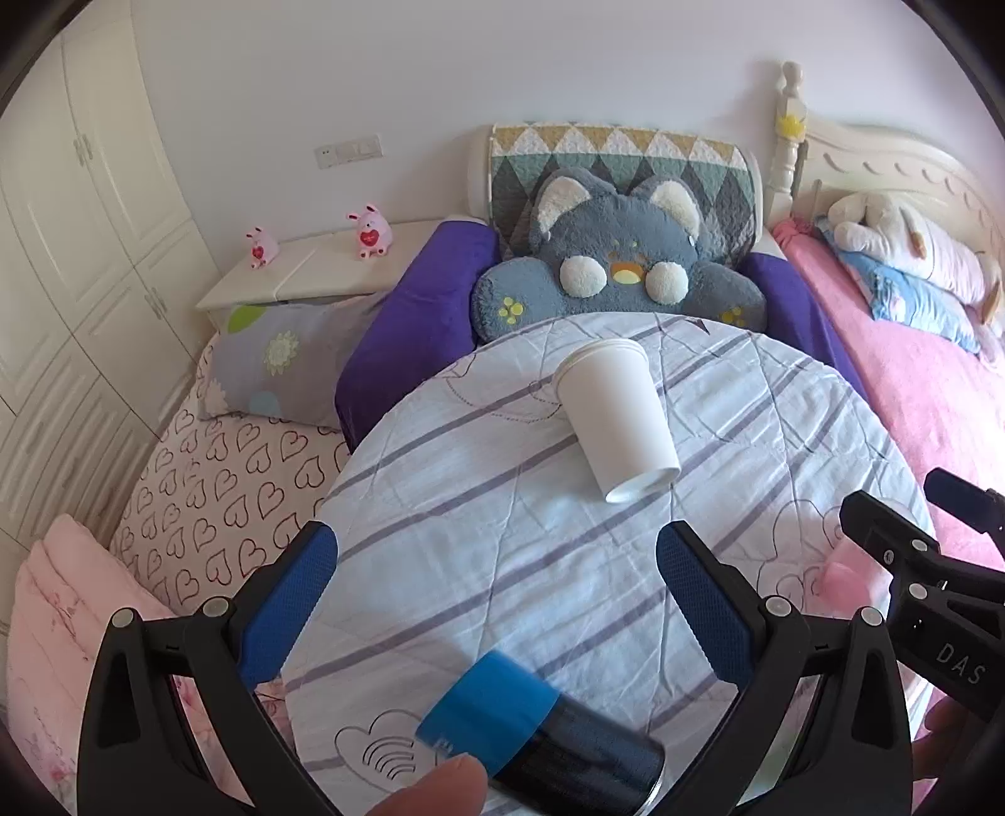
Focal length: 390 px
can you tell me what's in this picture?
two gripper arms reach over a round table with a white cup and a blue and black cylinder on it, in a bedroom with a big grey plush cushion and a pink bed.
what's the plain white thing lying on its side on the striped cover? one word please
cup
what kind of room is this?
a bedroom
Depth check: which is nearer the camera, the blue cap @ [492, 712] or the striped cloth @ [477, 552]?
the blue cap
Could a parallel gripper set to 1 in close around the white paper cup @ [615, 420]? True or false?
false
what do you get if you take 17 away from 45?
45 minus 17 is 28.
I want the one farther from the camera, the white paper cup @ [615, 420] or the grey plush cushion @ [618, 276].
the grey plush cushion
